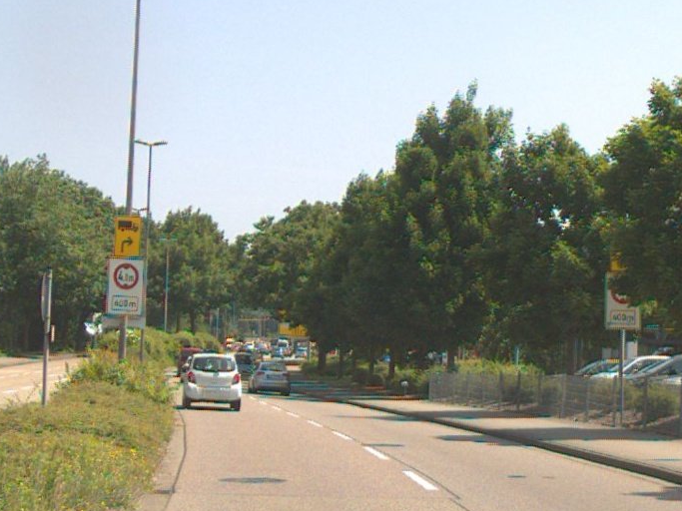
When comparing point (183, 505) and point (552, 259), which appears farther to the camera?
point (552, 259)

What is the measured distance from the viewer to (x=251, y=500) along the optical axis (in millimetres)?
17279

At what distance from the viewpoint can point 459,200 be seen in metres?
64.0

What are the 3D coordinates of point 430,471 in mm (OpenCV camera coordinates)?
(1228, 2824, 21985)

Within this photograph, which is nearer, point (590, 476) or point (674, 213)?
point (590, 476)

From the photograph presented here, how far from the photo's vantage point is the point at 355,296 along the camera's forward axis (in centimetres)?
6562

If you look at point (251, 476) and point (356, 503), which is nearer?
point (356, 503)

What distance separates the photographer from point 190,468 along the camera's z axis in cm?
2160

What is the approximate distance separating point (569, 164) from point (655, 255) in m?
12.8

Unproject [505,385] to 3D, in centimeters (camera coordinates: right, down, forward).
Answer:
(496, 373, 4834)

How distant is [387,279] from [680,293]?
33.3 m

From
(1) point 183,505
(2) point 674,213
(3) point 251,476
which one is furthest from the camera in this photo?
(2) point 674,213

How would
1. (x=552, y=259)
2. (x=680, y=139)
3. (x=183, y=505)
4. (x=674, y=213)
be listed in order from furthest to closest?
(x=552, y=259)
(x=674, y=213)
(x=680, y=139)
(x=183, y=505)

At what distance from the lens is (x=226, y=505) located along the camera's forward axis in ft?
54.4

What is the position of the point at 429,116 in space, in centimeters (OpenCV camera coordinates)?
(369, -546, 6689)

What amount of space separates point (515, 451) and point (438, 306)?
118ft

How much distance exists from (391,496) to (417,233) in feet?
150

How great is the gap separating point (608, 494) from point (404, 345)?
190 ft

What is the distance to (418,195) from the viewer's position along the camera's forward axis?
6475 centimetres

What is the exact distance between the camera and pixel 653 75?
33.7m

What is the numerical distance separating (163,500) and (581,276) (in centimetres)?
2759

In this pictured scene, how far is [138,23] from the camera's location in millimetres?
37143

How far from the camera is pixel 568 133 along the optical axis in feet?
155
